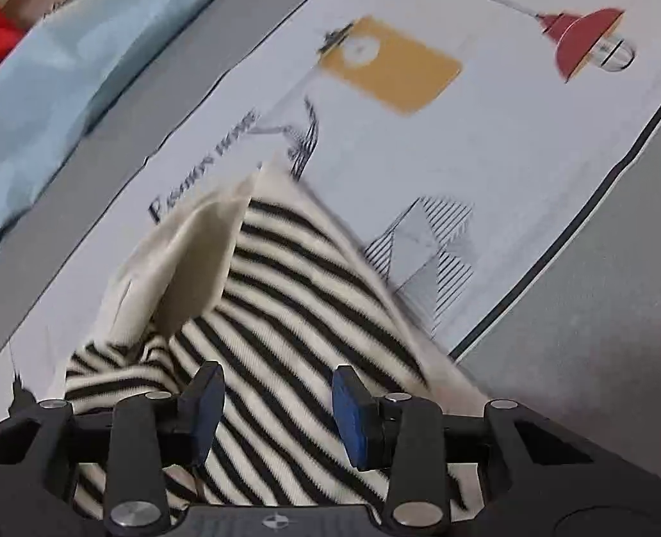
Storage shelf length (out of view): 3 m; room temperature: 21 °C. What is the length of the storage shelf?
The storage shelf is 3 m long.
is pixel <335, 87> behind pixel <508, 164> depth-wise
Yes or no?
yes
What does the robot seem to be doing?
Handling or folding a striped cloth item.
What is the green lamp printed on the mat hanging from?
The printed lamp is red, not green; it hangs from a cord.
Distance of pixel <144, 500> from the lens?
5.8 centimeters
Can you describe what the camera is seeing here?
A black two-fingered gripper is over a cream cloth item with black stripes, which lies partly folded on a white printed mat. The mat has a dark border and pictures such as a red hanging lamp and a yellow shape, and it rests on a grey surface. Some light blue material is at the upper left.
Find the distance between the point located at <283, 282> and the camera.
27.2 centimeters
